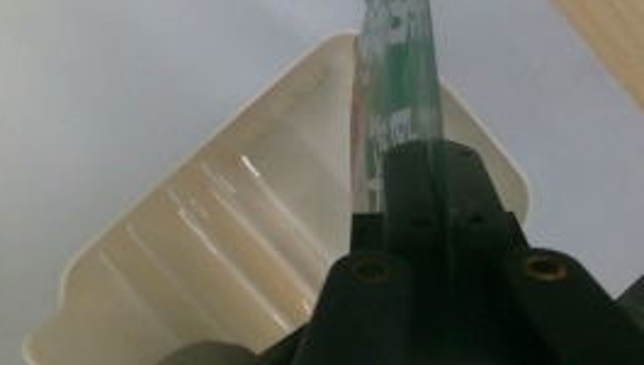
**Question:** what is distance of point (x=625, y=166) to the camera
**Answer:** 33.5 cm

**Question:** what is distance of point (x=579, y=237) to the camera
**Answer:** 34.0 cm

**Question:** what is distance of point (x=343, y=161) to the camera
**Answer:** 33.6 cm

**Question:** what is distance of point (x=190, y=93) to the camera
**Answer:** 34.5 cm

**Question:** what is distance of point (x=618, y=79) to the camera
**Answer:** 35.0 cm

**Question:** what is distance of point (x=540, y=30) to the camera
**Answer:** 33.1 cm

